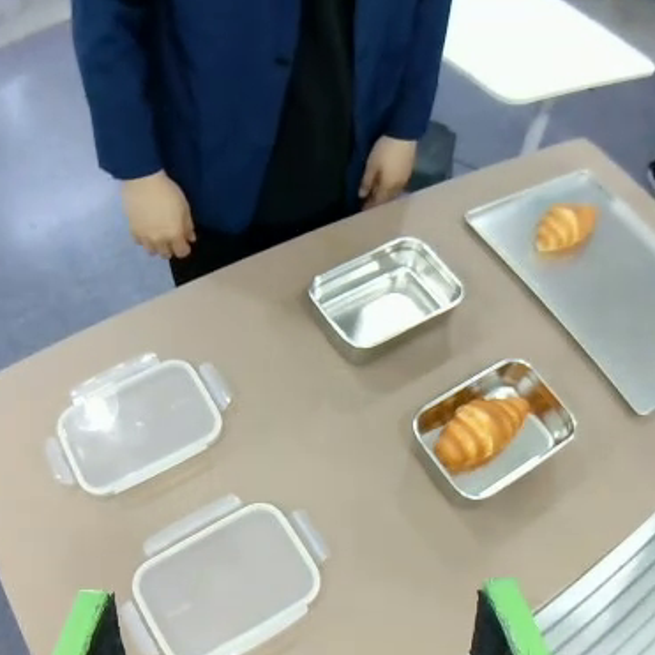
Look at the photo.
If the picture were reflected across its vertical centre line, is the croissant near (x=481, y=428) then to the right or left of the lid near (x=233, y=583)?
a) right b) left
b
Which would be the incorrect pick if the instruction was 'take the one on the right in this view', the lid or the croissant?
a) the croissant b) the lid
b
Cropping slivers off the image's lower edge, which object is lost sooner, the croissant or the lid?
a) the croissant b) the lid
b
